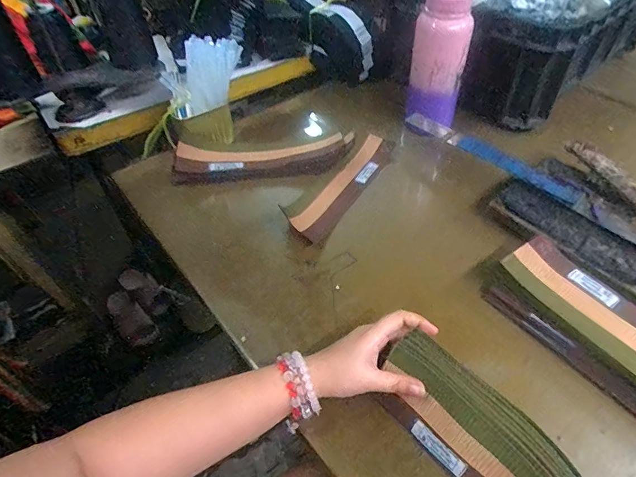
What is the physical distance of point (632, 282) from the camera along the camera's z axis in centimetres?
46.5

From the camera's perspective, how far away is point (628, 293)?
45.9 cm

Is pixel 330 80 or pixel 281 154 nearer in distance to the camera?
pixel 281 154

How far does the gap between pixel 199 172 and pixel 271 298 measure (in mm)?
289

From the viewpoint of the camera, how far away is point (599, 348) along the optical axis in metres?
0.429

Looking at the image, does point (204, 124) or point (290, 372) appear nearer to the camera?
point (290, 372)

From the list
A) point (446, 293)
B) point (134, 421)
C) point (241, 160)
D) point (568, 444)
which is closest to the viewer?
point (134, 421)

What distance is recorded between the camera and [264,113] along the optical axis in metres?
0.926

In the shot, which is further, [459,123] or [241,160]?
[459,123]

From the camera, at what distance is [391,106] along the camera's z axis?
1.032m

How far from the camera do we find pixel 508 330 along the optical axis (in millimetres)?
477

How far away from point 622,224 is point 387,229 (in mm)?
305

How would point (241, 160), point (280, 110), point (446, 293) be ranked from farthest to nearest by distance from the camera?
point (280, 110) > point (241, 160) > point (446, 293)

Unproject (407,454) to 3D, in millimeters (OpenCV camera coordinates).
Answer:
(89, 213, 395)

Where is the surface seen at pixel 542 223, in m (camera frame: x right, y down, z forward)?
(0.311, -0.021, 0.547)

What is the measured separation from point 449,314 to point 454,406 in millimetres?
148

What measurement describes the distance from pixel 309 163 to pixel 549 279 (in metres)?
0.419

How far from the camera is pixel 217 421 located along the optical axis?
36.7cm

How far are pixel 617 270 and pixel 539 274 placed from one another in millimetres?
98

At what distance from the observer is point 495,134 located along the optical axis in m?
0.765

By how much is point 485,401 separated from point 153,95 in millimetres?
812

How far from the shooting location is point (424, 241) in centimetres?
59.2

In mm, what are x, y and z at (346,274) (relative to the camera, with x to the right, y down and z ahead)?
(40, 50, 551)
